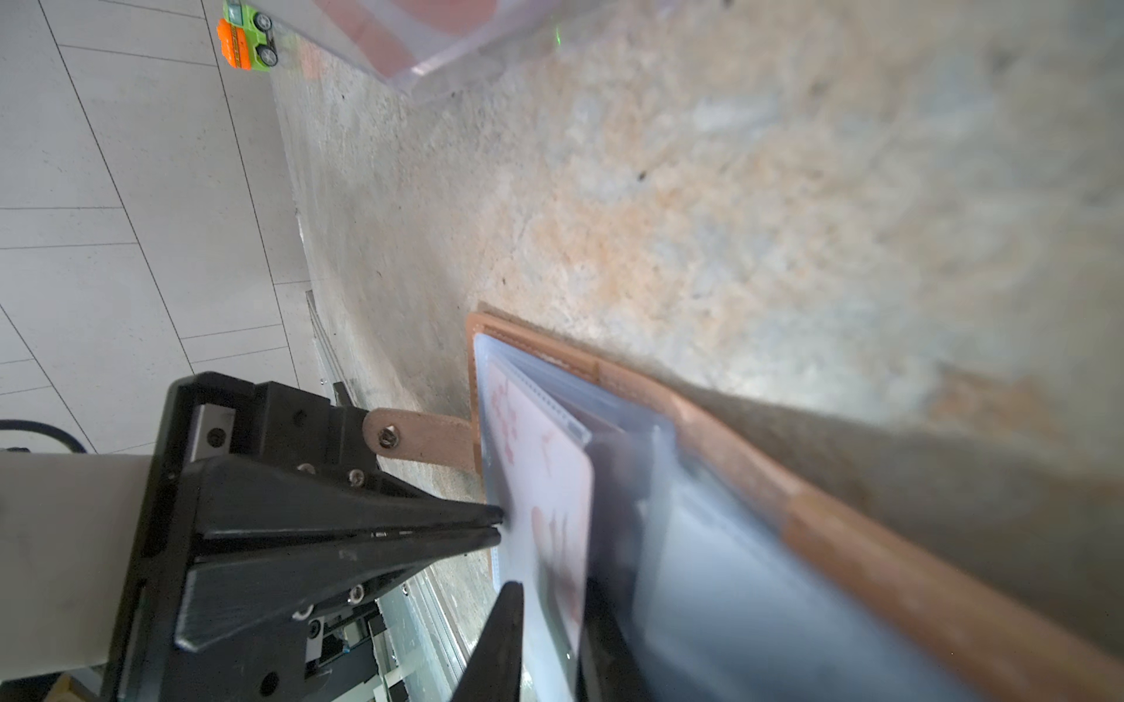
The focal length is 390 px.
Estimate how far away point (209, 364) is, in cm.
58.4
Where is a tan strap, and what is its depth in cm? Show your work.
Pixel: (404, 434)
Edges: (417, 461), (425, 413)
Span in the image = √((425 - 417)² + (461 - 413)²) = 49 px
Real span ≈ 1.9 cm
Distance = focal length × real span / span in the image = 390 × 1.9 / 49 = 15.1 cm
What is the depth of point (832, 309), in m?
0.046
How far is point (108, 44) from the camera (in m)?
0.400
